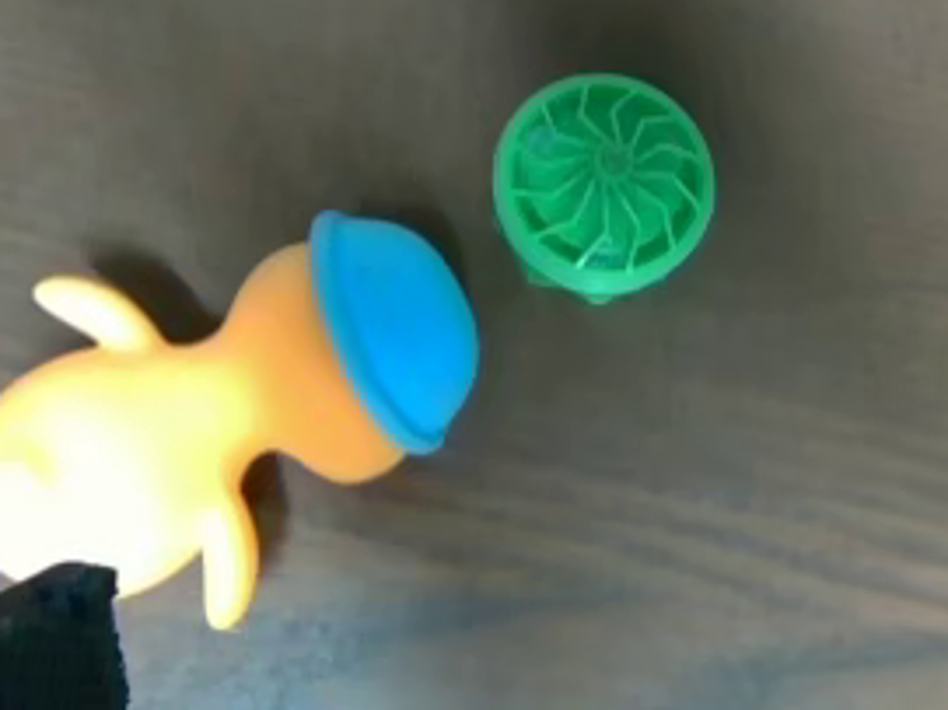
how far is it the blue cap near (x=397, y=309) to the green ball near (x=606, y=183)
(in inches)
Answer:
2.3
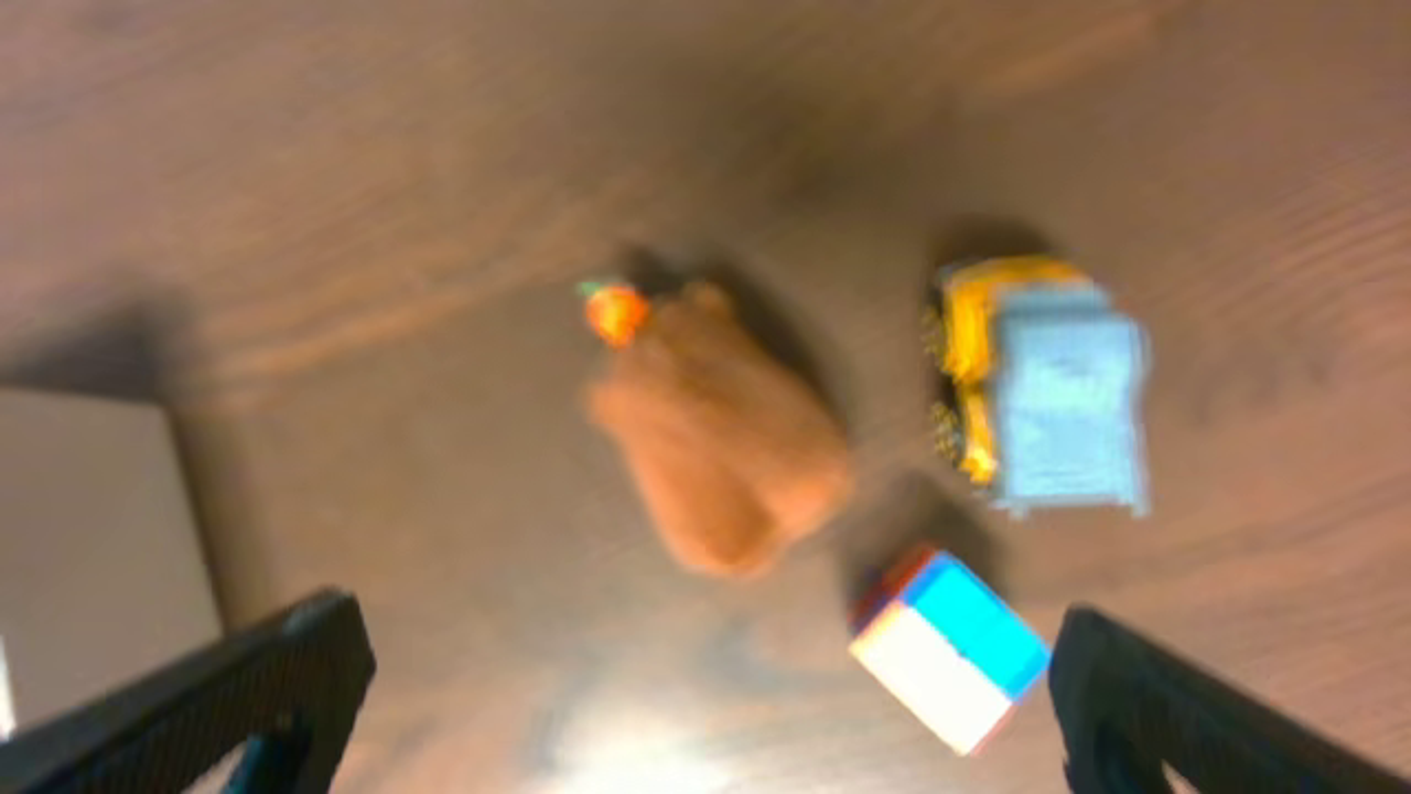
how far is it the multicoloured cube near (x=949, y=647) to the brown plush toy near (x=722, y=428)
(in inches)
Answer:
4.5
